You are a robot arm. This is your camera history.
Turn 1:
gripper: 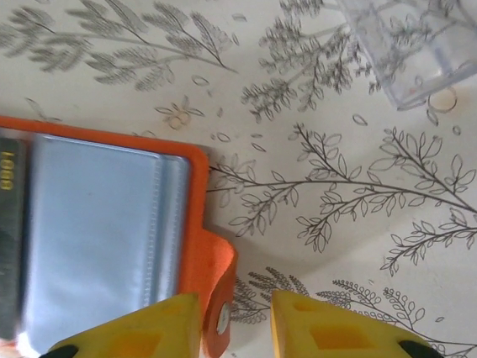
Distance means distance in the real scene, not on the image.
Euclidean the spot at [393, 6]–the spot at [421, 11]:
9 mm
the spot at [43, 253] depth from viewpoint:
131 mm
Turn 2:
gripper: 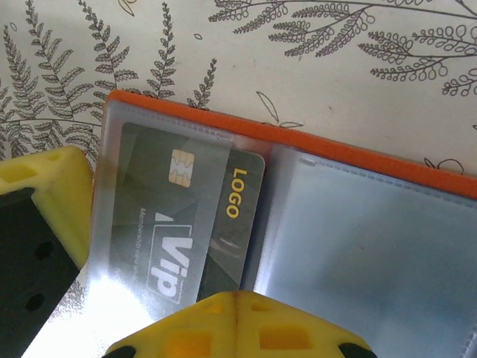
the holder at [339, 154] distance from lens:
91 mm
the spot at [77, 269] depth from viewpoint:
108 mm
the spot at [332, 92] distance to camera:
97 mm
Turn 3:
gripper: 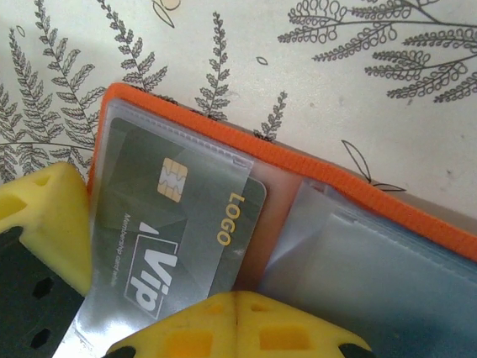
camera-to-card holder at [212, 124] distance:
91 mm
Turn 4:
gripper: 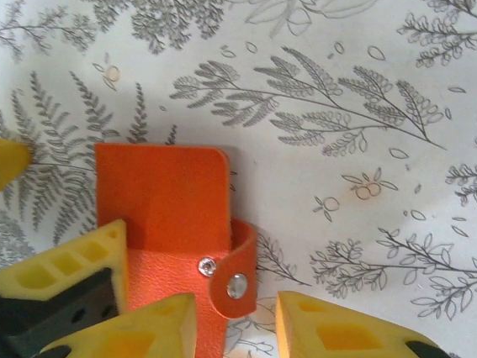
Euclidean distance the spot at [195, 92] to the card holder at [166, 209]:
54 mm
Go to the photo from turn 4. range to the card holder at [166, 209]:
146 mm
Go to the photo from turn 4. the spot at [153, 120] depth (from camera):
156 mm
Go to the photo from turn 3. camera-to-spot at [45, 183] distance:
99 mm
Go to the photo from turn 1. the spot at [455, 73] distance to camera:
113 mm
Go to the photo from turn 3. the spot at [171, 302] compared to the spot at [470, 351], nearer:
the spot at [470, 351]
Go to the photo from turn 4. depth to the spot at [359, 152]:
125 mm
